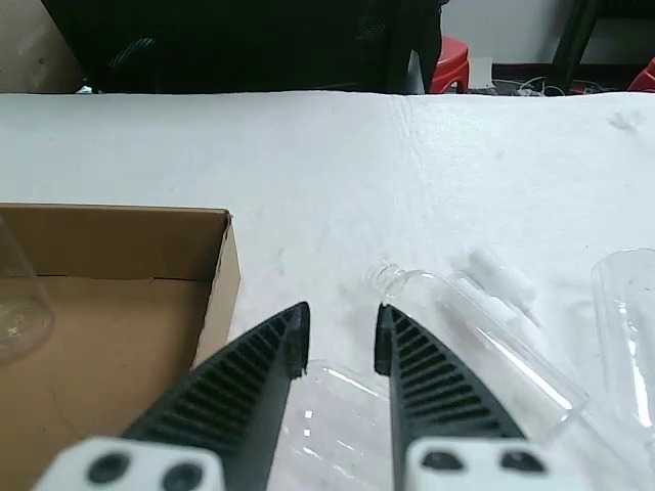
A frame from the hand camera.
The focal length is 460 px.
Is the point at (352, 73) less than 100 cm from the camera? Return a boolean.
true

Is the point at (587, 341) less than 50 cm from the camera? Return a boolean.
true

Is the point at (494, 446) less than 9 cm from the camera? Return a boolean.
true

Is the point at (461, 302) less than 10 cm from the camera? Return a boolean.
false

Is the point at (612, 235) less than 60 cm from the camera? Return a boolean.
true

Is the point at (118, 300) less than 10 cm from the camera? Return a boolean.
false

